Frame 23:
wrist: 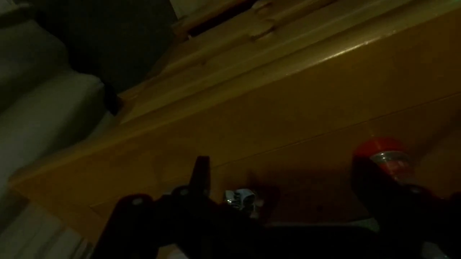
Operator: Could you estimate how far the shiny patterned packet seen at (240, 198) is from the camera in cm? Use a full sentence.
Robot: The distance from the camera to the shiny patterned packet seen at (240, 198) is 32.3 cm.
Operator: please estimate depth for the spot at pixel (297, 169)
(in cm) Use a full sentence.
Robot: Measured from the camera, the spot at pixel (297, 169) is 32.1 cm away.
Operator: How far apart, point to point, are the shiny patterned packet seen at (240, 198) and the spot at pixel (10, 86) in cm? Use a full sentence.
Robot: The straight-line distance between the shiny patterned packet seen at (240, 198) and the spot at pixel (10, 86) is 91.9 cm.
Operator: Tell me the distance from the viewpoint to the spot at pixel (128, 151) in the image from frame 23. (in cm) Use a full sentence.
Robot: The spot at pixel (128, 151) in the image from frame 23 lies at roughly 32.3 cm from the camera.
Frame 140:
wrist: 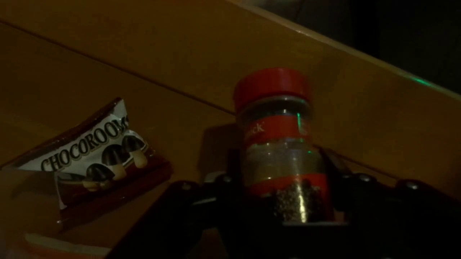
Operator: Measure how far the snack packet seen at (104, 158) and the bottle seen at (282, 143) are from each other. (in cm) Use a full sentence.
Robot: The distance separating the snack packet seen at (104, 158) and the bottle seen at (282, 143) is roughly 13.7 cm.
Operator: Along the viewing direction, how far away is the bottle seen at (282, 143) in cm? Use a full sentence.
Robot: From the lens, the bottle seen at (282, 143) is about 14.1 cm away.
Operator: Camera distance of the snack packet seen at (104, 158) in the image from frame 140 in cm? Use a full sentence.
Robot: Measured from the camera, the snack packet seen at (104, 158) in the image from frame 140 is 20.0 cm away.
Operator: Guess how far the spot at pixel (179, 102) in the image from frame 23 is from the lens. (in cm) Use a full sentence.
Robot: The camera is separated from the spot at pixel (179, 102) in the image from frame 23 by 31.0 cm.
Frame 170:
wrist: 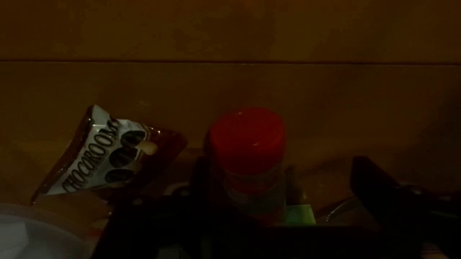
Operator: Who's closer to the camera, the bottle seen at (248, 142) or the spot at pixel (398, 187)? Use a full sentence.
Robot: From the camera's viewpoint, the closer of the bottle seen at (248, 142) and the spot at pixel (398, 187) is the spot at pixel (398, 187).
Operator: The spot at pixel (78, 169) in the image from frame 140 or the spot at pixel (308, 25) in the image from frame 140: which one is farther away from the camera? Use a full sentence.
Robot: Of the spot at pixel (78, 169) in the image from frame 140 and the spot at pixel (308, 25) in the image from frame 140, the more remote from the camera is the spot at pixel (308, 25) in the image from frame 140.
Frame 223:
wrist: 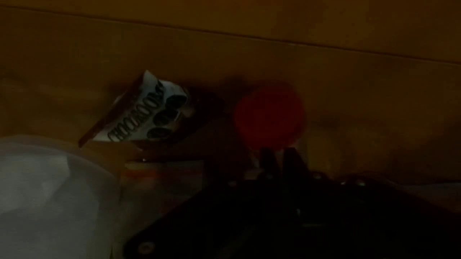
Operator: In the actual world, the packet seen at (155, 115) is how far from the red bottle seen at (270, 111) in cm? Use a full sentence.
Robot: In the real scene, the packet seen at (155, 115) and the red bottle seen at (270, 111) are separated by 8.5 cm, point to point.
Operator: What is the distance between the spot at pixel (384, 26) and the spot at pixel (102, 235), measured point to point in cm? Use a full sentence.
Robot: The actual distance between the spot at pixel (384, 26) and the spot at pixel (102, 235) is close to 31.6 cm.
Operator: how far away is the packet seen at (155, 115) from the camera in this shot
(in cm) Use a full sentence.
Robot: The photo places the packet seen at (155, 115) at a depth of 19.8 cm.
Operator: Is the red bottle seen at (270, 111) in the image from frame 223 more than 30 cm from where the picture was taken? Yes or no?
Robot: No
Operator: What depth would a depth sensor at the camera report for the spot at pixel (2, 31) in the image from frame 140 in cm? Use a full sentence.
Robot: The spot at pixel (2, 31) in the image from frame 140 sits 21.1 cm from the camera.
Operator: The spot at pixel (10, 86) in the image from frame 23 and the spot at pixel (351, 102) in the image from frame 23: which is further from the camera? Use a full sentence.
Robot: Comparing how far the spot at pixel (10, 86) in the image from frame 23 and the spot at pixel (351, 102) in the image from frame 23 are from the camera, the farther is the spot at pixel (10, 86) in the image from frame 23.
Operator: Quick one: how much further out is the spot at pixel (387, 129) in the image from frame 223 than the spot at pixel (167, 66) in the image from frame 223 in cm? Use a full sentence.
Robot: The spot at pixel (387, 129) in the image from frame 223 is farther from the camera than the spot at pixel (167, 66) in the image from frame 223 by 4.5 cm.
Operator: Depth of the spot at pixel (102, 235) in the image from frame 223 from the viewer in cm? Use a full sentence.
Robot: Judging by eye, the spot at pixel (102, 235) in the image from frame 223 is 28.2 cm from the camera.
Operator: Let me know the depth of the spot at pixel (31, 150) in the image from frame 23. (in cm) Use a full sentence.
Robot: In camera coordinates, the spot at pixel (31, 150) in the image from frame 23 has a depth of 83.5 cm.
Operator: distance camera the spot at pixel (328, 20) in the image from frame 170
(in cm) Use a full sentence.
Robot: The distance between the lens and the spot at pixel (328, 20) in the image from frame 170 is 16.7 cm.
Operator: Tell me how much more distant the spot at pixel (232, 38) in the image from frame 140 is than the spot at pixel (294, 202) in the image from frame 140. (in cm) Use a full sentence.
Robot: The depth offset of the spot at pixel (232, 38) in the image from frame 140 relative to the spot at pixel (294, 202) in the image from frame 140 is 8.7 cm.
